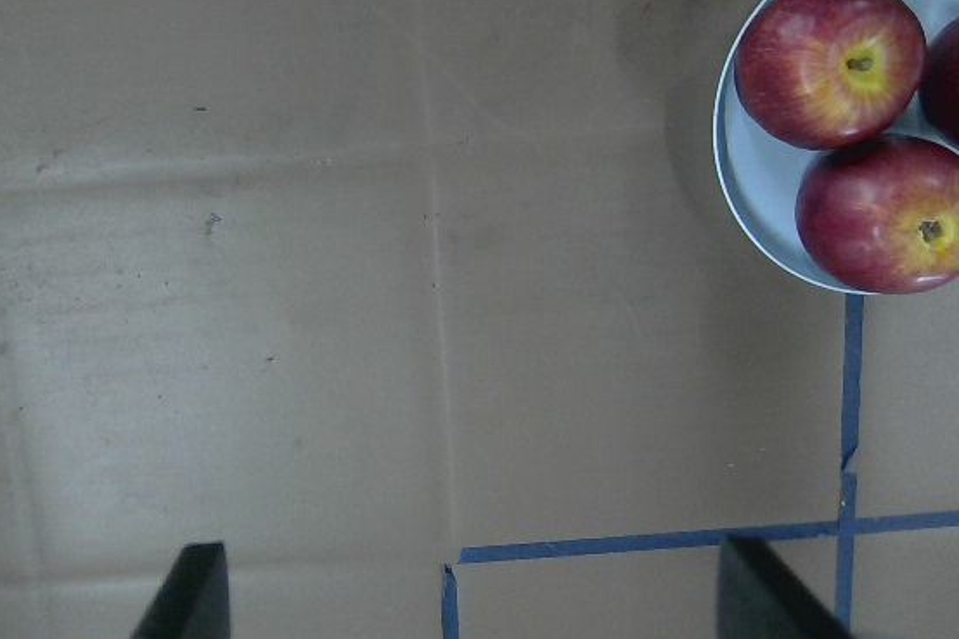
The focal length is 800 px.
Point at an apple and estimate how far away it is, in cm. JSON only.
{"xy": [830, 59], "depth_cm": 35.2}
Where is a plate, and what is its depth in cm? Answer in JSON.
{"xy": [760, 168], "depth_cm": 42.1}
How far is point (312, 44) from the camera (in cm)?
42.1
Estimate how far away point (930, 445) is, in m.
0.462
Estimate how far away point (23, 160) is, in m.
0.430
